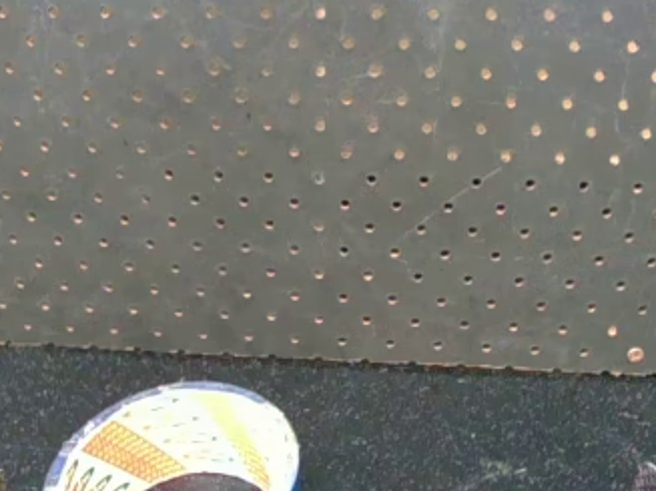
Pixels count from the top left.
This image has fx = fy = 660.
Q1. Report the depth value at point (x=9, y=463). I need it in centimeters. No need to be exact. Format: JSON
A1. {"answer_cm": 30}

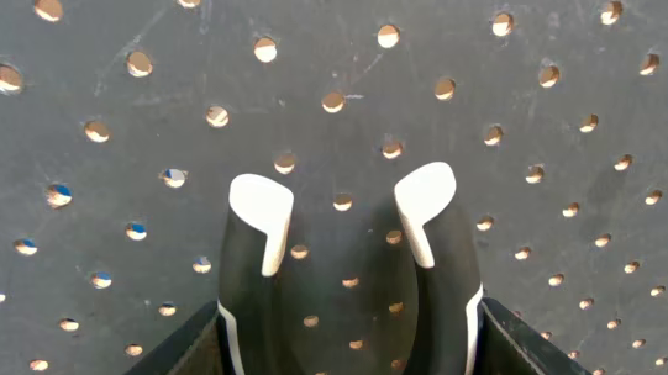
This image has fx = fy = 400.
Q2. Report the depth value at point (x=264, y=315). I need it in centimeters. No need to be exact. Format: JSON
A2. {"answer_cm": 8}

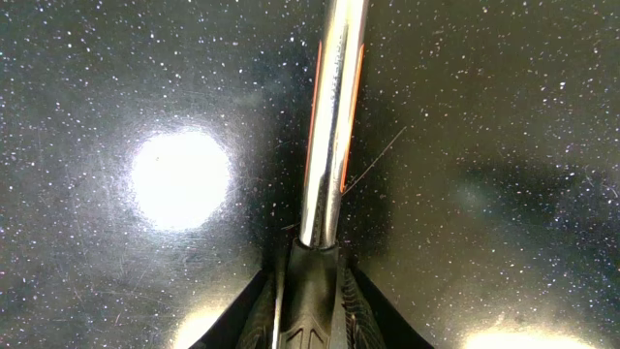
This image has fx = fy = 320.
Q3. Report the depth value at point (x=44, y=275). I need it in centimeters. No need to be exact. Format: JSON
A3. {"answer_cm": 10}

